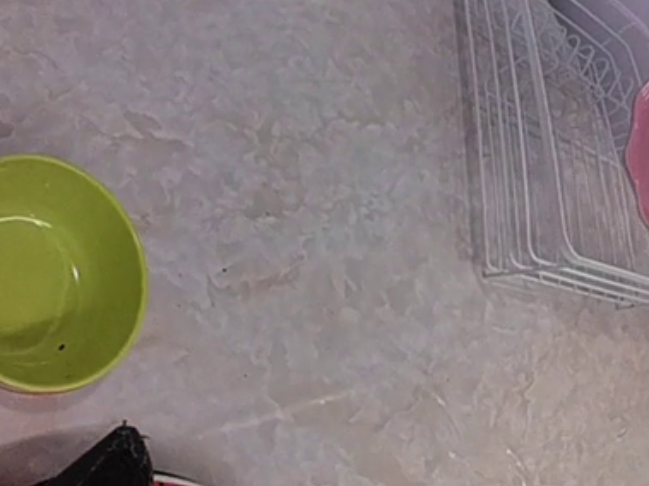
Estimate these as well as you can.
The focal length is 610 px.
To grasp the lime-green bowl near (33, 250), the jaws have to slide left.
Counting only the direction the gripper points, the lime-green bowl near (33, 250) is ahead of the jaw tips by 0.166 m.
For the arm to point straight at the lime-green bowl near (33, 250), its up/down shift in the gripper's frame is 0.076 m down.
